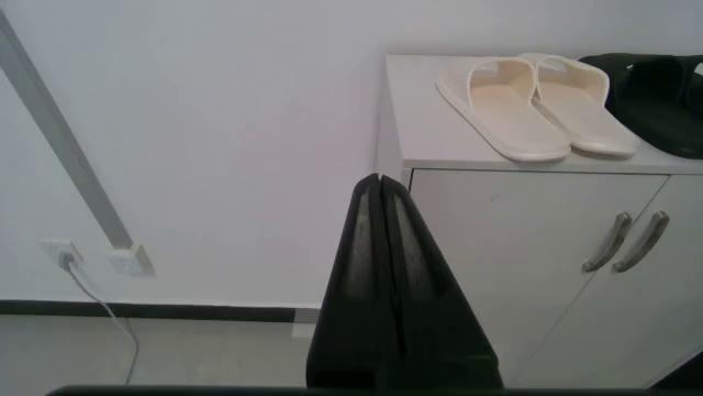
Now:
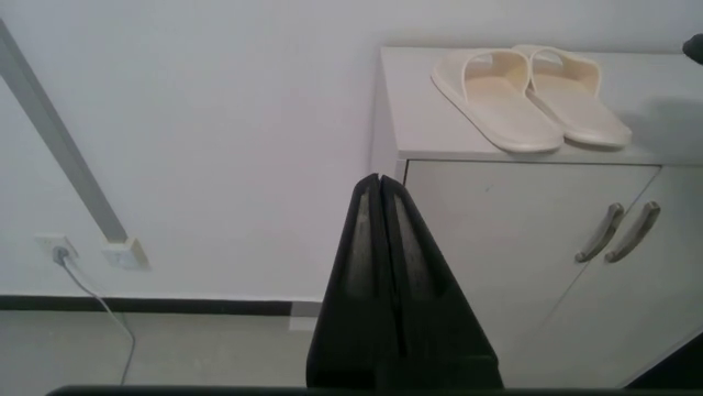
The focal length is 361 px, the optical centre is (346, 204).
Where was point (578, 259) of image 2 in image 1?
[585, 268]
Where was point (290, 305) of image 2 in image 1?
[293, 311]
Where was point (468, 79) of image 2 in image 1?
[473, 87]
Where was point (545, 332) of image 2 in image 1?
[551, 342]
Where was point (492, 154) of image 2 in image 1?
[498, 163]
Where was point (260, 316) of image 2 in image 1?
[264, 322]
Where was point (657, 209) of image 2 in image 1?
[666, 219]
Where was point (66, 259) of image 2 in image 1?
[71, 264]
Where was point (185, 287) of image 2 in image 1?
[188, 293]
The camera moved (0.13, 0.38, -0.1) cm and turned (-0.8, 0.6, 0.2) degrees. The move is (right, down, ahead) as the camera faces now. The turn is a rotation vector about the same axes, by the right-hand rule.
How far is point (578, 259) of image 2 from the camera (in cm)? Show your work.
Match in image 1: (585, 268)
Lens distortion: small
Without the rotation = (585, 268) rotated by (0.8, -0.6, -0.2) degrees = (579, 262)
Disparity in y = 262 - 259 = 3 px, too small to triangulate
Depth ≈ 46.5 cm
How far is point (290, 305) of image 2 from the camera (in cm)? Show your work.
Match in image 1: (293, 311)
Lens distortion: small
Without the rotation = (293, 311) rotated by (0.8, -0.6, -0.2) degrees = (290, 306)
Disparity in y = 306 - 305 = 1 px, too small to triangulate
Depth ≈ 106.5 cm
